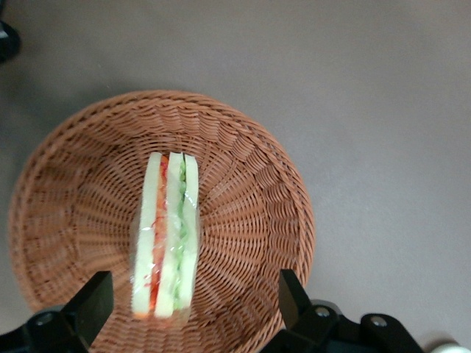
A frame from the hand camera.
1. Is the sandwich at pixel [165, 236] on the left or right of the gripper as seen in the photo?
left
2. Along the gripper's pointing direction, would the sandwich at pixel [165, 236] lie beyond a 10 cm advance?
No.
